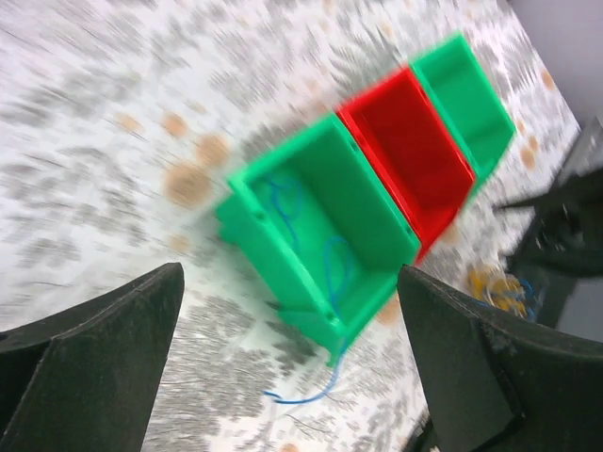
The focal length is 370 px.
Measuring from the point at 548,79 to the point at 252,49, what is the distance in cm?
63.0

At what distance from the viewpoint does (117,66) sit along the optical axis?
30.9 cm

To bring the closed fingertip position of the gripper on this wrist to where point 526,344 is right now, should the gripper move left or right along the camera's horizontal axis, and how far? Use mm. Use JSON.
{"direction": "right", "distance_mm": 46}

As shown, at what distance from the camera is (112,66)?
1.006ft

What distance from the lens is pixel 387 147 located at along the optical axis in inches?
17.09

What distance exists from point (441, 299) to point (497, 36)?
711mm

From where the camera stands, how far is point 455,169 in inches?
15.39

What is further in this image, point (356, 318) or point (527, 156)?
point (527, 156)

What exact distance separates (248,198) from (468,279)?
1.132 feet

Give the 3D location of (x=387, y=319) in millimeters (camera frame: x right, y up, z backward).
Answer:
(100, -97, -396)

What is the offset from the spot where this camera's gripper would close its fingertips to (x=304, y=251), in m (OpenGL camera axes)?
(0.012, -0.004, -0.210)

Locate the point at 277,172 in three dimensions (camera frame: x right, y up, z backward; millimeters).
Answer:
(-16, 55, -362)

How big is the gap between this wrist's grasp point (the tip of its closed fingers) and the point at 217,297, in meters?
0.179

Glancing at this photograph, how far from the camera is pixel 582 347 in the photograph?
70 mm

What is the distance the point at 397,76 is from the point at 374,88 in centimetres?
3.9

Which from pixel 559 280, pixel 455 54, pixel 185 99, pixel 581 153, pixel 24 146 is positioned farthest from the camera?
pixel 581 153

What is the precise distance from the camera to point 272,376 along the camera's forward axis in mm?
322

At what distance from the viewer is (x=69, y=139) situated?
0.280 metres

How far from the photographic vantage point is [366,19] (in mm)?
476

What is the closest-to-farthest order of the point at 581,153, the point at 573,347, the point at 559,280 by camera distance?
the point at 573,347 < the point at 559,280 < the point at 581,153

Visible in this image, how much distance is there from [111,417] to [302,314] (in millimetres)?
216

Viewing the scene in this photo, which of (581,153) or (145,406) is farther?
(581,153)

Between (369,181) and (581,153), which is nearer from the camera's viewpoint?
(369,181)

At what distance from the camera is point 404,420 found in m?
0.380

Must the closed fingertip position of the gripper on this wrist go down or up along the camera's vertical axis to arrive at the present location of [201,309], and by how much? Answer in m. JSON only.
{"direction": "down", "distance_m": 0.048}

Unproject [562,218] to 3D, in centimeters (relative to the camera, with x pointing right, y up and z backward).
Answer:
(44.0, 1.7, -59.7)

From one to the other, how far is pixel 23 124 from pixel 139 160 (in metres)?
0.082
